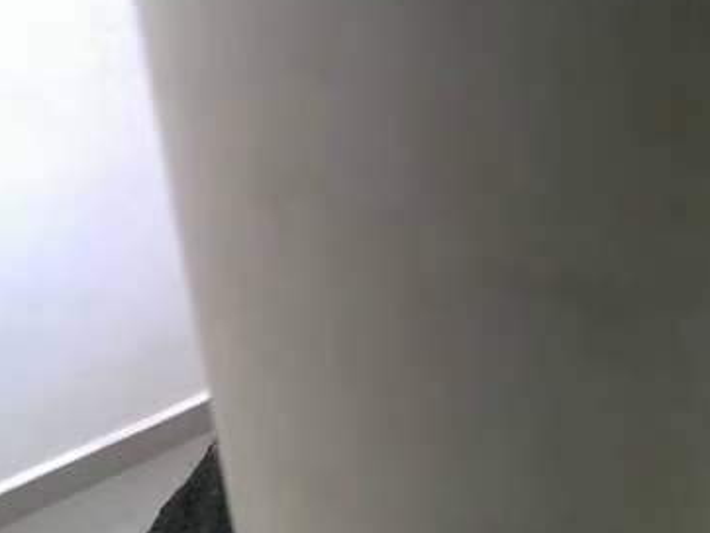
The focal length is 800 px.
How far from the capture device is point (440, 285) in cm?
5.2

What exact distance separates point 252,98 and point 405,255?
0.049 ft

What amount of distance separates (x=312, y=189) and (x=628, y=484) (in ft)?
0.102

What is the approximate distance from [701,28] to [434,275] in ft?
0.073

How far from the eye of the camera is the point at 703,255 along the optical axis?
0.050m

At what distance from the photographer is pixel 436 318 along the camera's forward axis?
0.174 ft

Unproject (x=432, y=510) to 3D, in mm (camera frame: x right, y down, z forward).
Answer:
(6, 18, 58)

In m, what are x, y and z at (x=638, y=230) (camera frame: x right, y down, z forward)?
(0.018, -0.002, 0.050)

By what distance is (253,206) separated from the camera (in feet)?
0.186

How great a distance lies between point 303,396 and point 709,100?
34 mm

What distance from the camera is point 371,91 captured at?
51mm

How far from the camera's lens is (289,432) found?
61 mm

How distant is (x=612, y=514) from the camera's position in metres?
0.057

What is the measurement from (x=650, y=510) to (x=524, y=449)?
0.037ft

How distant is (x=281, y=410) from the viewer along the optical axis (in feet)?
0.199

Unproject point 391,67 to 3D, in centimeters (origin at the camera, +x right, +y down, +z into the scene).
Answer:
(0.2, -1.3, 5.0)

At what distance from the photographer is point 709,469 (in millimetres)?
55
